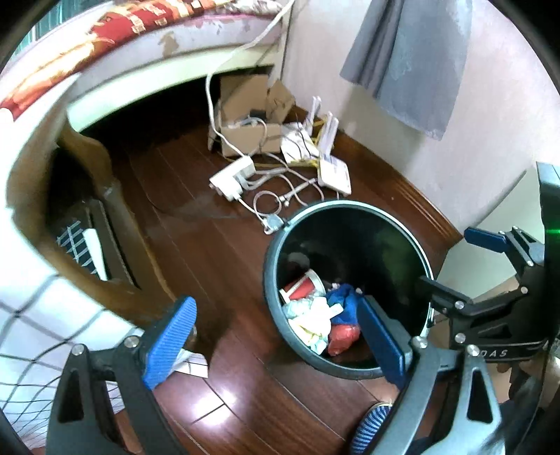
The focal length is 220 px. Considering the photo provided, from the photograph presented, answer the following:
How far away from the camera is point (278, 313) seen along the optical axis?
0.214 meters

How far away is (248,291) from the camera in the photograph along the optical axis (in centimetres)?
46.7

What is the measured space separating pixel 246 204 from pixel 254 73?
0.589m

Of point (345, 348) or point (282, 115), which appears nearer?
point (345, 348)

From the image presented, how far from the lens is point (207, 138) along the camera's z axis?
736 millimetres

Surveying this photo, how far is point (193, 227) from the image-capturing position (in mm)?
536

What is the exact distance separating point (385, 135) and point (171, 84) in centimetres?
71.2

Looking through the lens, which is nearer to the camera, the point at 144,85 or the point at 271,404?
the point at 271,404

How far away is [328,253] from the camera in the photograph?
404 mm

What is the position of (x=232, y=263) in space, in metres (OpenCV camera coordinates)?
(-0.099, 0.058, 0.497)

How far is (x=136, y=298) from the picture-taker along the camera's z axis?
198 millimetres

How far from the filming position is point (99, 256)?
1.215 ft

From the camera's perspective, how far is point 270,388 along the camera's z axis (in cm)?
36.3

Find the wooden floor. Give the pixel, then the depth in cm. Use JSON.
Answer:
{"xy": [196, 252], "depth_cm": 50.1}

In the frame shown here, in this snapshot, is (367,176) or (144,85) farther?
(367,176)

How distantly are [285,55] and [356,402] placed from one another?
3.857 feet

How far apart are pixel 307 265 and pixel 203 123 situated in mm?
765

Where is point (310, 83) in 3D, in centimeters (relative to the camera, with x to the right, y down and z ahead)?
(14.5, -61.0, 66.8)
